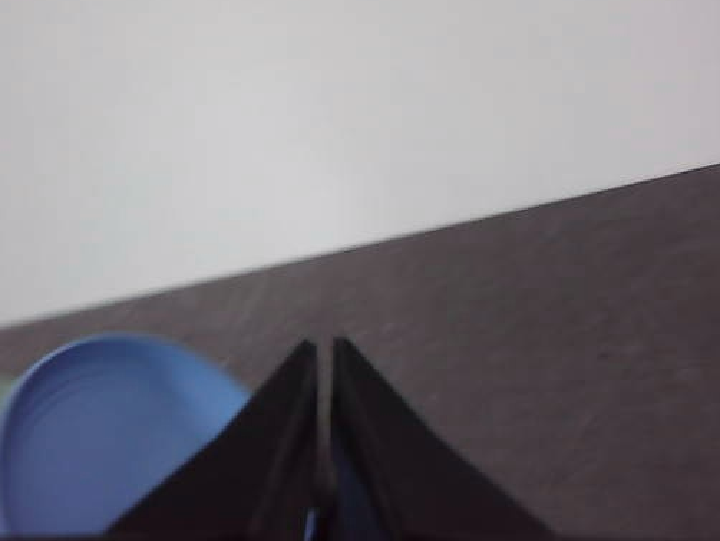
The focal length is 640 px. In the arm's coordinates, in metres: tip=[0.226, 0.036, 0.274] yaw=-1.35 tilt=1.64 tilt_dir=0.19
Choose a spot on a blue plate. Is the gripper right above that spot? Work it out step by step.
Blue plate: pixel (114, 409)
Going straight down, the gripper lands: below the picture
Gap right in the picture ≈ -0.163 m
Gap up in the picture ≈ 0.214 m
Picture right, in the arm's axes = (cos(yaw), sin(yaw)) = (cos(-1.35), sin(-1.35)) = (0.219, -0.976)
Picture up, in the arm's axes = (-sin(yaw), cos(yaw)) = (0.976, 0.219)
Move = gap right × picture right + gap up × picture up = -0.163 × (0.219, -0.976) + 0.214 × (0.976, 0.219) = (0.173, 0.206) m
Target = tip + move = (0.226, 0.036) + (0.173, 0.206) = (0.399, 0.242) m
Length of the move = √(0.173² + 0.206²) = 0.269 m
Lined up (within 0.02 m)? 0.269 ≥ 0.02, so no
